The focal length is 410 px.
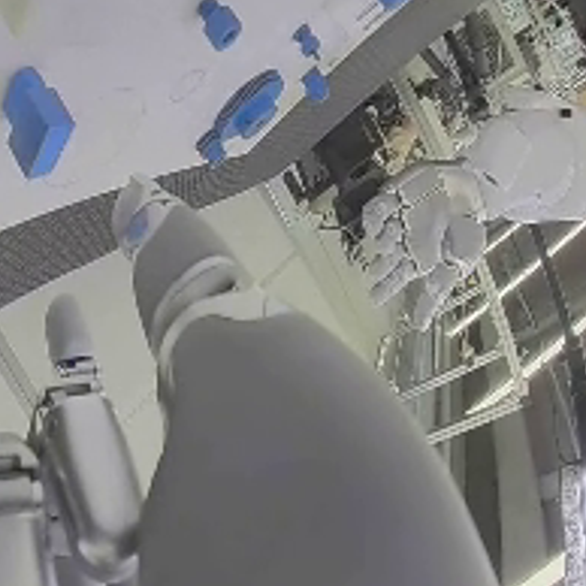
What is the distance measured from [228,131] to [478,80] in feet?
2.505

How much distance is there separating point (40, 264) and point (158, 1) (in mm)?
249

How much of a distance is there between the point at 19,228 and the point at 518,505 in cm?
326.6

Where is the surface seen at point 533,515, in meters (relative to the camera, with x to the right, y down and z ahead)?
(1.735, 1.113, 2.501)

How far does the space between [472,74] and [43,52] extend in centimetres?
95.5

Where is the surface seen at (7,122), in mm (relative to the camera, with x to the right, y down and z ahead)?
(-105, -59, 130)

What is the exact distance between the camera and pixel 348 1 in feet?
0.923

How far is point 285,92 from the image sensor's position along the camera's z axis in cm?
39.7

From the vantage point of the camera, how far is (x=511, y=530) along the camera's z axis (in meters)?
2.528

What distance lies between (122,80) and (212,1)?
0.053m

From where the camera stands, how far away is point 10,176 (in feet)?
0.529

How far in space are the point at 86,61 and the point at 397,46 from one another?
0.544m

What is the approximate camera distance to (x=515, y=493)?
2.746 m

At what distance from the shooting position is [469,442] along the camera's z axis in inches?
133.71

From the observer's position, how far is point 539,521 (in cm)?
242.6

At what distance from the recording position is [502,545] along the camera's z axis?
249.5 cm

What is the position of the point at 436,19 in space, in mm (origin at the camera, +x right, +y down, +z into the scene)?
(224, -324, 571)

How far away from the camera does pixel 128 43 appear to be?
14.3cm
